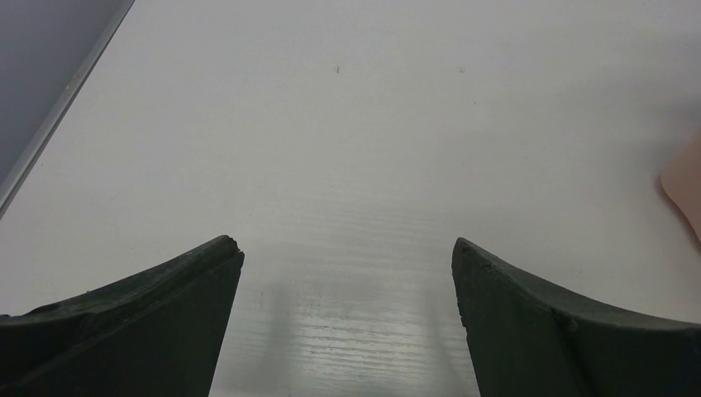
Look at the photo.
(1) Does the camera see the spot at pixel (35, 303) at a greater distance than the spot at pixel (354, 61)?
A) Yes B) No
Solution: B
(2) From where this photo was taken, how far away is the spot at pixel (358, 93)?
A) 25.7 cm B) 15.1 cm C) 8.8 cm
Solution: A
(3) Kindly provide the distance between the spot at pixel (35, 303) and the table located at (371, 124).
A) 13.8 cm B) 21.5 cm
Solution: B
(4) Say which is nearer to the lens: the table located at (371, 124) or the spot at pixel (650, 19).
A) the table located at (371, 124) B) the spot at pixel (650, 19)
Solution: A
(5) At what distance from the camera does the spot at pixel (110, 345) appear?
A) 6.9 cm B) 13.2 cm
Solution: A
